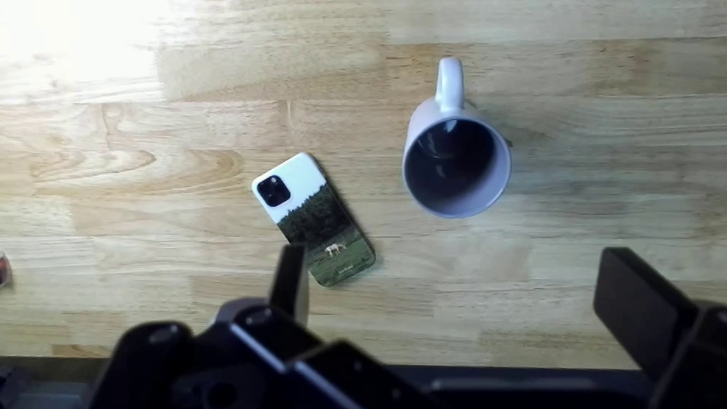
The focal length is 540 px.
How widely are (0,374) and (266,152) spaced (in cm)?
150.9

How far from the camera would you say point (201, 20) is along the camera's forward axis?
0.514 m

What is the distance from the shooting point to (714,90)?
512 mm

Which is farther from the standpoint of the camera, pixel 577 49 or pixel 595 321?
pixel 595 321

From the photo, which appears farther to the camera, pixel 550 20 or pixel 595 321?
pixel 595 321

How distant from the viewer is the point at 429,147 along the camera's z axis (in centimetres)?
54.1

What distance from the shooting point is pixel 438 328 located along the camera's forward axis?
635mm

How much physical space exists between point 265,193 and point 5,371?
1490 mm

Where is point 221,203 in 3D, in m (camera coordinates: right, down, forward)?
(-0.155, -0.001, 0.587)

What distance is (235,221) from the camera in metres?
0.594

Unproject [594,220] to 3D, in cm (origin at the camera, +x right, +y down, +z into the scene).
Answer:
(24.2, 1.7, 57.0)

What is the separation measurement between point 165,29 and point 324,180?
213 mm

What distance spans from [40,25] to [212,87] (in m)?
0.177

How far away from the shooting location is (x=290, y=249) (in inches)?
5.91

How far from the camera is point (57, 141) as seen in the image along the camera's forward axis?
570 mm

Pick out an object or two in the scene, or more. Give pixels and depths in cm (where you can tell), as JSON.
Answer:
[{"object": "cup", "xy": [428, 129]}, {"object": "phone", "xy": [315, 218], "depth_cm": 57.7}]

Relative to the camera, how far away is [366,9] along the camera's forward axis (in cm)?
50.2

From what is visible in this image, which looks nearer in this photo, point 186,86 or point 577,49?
point 577,49
